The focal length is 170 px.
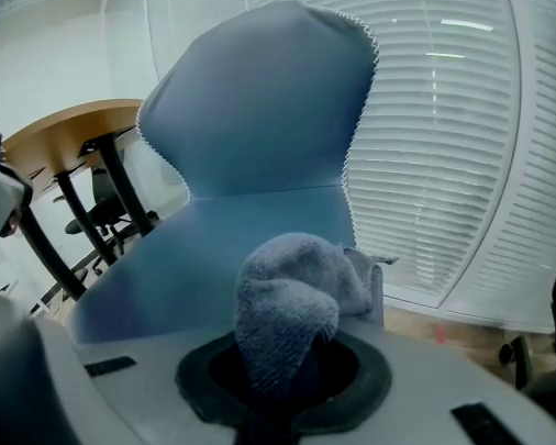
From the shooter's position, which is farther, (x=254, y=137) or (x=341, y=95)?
(x=254, y=137)

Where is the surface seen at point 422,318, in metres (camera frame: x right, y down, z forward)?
(0.456, 0.306, 0.371)

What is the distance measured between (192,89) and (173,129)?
91mm

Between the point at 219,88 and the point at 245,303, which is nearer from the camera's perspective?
the point at 245,303

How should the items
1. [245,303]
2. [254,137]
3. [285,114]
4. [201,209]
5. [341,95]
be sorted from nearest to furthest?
[245,303], [341,95], [285,114], [254,137], [201,209]

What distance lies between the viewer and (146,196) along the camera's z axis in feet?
4.348

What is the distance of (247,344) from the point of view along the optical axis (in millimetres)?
70

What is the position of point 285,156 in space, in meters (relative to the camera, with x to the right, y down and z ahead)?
(0.011, -0.111, 0.268)

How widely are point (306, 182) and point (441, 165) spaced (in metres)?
0.284

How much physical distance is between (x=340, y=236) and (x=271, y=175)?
6.91 inches

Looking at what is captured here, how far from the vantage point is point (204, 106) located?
0.260 meters

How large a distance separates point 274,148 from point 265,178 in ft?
0.192

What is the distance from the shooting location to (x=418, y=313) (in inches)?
15.39

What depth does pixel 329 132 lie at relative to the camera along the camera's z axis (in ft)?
0.742

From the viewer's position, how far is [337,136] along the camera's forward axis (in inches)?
9.00

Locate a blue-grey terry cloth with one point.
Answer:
(295,298)

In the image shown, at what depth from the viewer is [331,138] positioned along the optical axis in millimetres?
233

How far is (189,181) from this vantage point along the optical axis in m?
0.369
